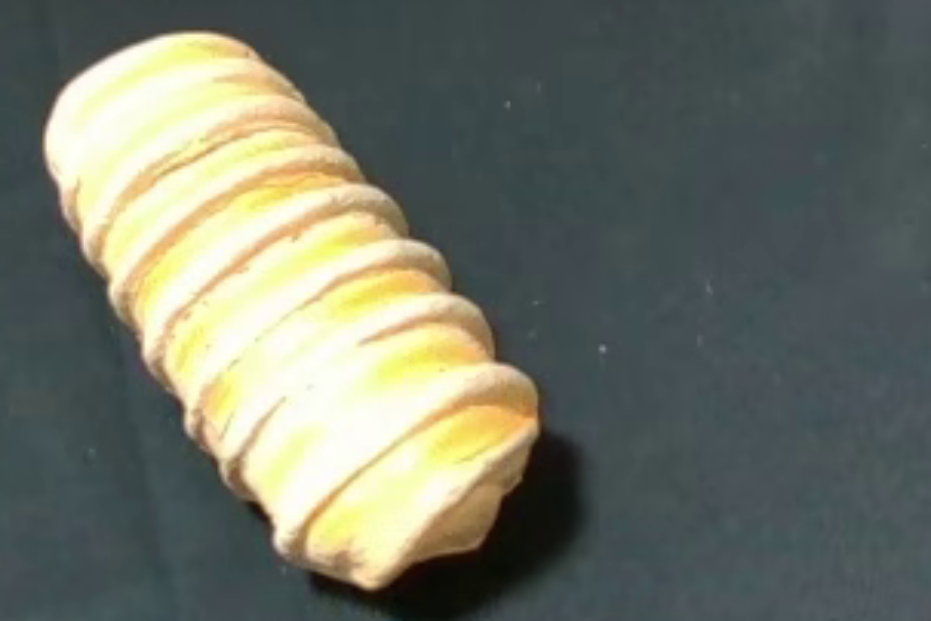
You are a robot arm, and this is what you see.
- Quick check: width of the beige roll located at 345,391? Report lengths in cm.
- About 6.3 cm, judging by the image.
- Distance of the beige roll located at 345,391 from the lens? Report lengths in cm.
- About 35.9 cm.
